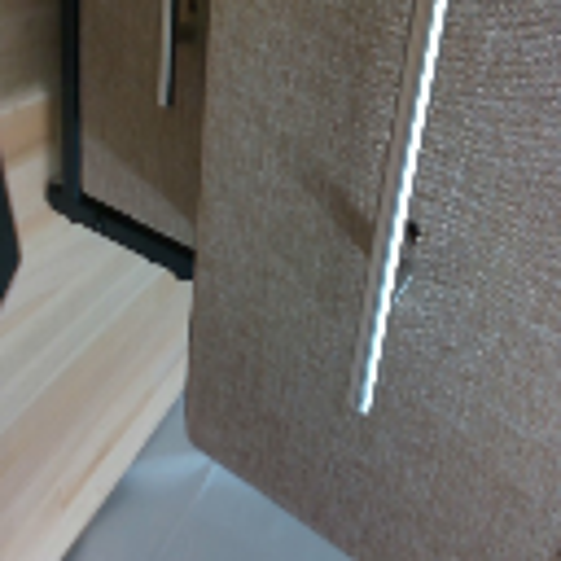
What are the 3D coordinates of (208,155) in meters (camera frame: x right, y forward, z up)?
(-0.035, 0.261, 0.045)

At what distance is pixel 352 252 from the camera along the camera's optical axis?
24.0 centimetres

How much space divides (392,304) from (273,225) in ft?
0.20

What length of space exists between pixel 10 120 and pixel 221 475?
48.4 cm

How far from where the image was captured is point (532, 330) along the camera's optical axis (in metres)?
0.21

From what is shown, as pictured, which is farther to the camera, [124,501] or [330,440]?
[124,501]

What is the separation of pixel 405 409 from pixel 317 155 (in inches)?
3.73

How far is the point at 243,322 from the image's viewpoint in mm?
276

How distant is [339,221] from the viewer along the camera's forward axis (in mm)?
239

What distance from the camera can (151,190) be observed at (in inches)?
17.15

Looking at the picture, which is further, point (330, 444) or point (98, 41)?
point (98, 41)

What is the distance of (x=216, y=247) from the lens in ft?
0.89

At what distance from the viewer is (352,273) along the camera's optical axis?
0.795 ft

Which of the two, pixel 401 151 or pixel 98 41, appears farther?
pixel 98 41

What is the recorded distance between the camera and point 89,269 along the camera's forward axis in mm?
537

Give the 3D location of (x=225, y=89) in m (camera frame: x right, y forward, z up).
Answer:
(-0.025, 0.248, 0.065)

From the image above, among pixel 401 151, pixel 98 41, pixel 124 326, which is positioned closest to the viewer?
pixel 401 151

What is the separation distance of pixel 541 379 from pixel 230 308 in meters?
0.14

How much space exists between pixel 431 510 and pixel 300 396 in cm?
7.3

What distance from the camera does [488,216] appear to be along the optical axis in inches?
8.31

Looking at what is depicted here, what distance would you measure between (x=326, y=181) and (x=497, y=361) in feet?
0.30

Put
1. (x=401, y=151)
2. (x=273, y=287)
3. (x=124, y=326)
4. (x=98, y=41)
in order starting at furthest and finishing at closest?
(x=124, y=326) > (x=98, y=41) > (x=273, y=287) > (x=401, y=151)

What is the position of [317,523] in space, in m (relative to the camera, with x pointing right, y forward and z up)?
(0.019, 0.286, -0.097)
